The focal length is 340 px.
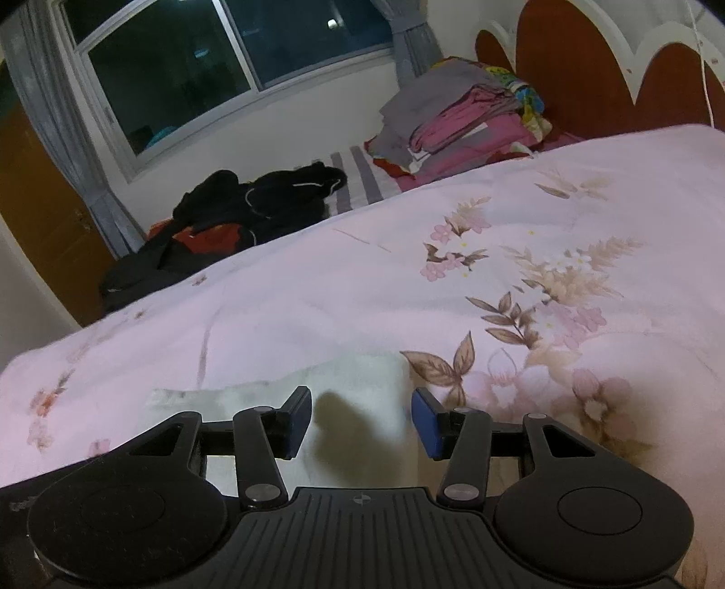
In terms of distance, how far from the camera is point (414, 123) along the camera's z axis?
1.102 metres

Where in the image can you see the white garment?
(354, 390)

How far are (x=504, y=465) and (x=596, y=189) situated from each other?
0.301 m

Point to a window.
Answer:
[205,67]

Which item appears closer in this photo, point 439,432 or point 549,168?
point 439,432

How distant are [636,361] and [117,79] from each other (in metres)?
2.256

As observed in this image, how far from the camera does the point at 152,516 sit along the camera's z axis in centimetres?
4.3

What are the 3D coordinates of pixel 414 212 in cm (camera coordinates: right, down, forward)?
(5.3, -10.2, 33.1)

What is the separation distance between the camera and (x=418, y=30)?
46.95 inches

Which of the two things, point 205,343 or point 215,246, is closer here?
point 205,343

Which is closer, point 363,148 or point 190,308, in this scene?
point 190,308

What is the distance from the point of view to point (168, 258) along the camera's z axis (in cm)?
101.4

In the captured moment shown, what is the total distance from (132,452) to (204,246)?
1106 mm

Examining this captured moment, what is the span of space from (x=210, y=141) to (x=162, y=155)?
0.309 m

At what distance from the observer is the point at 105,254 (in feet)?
5.636

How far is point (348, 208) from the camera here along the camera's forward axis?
1.036 meters

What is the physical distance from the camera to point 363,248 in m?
0.317

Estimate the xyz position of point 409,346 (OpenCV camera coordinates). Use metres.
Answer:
(0.032, 0.022, 0.226)

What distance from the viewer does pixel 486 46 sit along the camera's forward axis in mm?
1148
